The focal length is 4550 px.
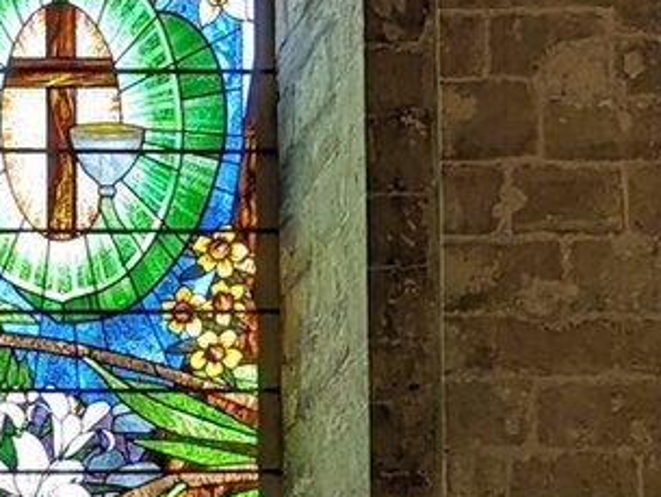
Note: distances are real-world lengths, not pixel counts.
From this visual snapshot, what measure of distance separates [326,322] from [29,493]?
113 centimetres

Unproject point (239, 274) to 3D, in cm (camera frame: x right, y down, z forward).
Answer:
(-27, 8, 1332)

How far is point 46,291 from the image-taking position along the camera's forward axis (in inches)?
523

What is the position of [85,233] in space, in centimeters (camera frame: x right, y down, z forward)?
(-72, -4, 1335)

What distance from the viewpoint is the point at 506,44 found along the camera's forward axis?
11.7m

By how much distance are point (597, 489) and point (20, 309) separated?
2.36 metres

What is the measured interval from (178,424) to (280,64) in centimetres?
109

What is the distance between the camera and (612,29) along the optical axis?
38.7ft

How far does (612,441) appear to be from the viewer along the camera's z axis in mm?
11597

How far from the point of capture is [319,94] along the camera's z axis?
12.7 metres

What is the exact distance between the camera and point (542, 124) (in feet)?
38.5

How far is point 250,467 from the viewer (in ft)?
43.2

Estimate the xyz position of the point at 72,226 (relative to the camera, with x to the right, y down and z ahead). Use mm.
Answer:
(-757, -63, 13358)

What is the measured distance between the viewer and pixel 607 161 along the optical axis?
38.4 ft

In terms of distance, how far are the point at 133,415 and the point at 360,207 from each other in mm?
1525

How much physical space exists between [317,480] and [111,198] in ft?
4.15

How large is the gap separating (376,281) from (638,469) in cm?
86

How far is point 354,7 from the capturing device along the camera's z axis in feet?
40.0
